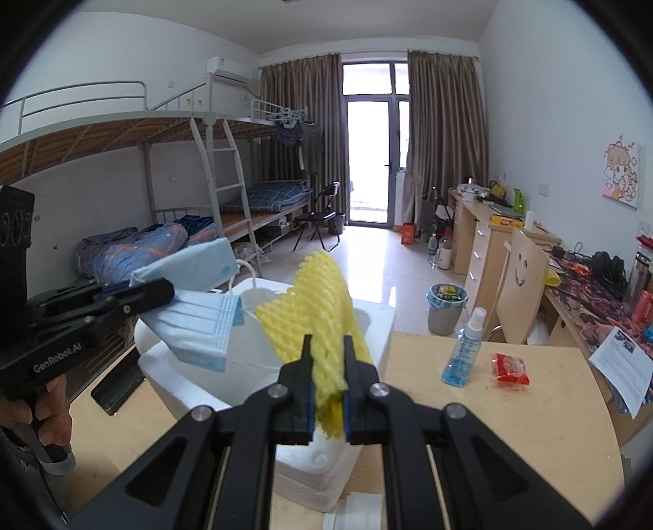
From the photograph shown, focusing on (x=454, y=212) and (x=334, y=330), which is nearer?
(x=334, y=330)

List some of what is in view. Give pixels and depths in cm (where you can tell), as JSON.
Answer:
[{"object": "yellow foam net sleeve", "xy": [318, 302]}, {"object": "black phone", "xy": [118, 387]}, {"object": "foam box", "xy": [163, 367], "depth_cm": 15.7}, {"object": "face mask", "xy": [192, 326], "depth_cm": 14.6}, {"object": "wooden table", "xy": [510, 428], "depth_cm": 22.6}, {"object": "blue spray bottle", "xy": [463, 351], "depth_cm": 29.3}]

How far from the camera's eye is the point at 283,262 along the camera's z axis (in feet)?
8.409

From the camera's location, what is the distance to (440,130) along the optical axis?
2649 mm

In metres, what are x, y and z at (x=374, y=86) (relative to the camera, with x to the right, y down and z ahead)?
(0.693, -2.771, 2.784)

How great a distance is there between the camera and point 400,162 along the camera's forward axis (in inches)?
125.45

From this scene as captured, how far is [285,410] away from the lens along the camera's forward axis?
0.239ft

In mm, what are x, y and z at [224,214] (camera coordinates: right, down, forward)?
(-1148, -710, 2587)

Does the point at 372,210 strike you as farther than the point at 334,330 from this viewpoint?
Yes

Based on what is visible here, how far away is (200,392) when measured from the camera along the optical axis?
0.141 metres

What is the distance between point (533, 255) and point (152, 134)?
257.0 cm

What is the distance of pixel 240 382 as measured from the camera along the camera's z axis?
26.0 centimetres

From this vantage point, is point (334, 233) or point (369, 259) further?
point (334, 233)

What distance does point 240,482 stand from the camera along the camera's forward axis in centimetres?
4.1

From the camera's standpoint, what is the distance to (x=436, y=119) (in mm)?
2571

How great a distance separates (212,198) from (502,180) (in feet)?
9.362

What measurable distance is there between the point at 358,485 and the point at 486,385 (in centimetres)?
24.5

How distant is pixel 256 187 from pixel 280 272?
5.588 feet
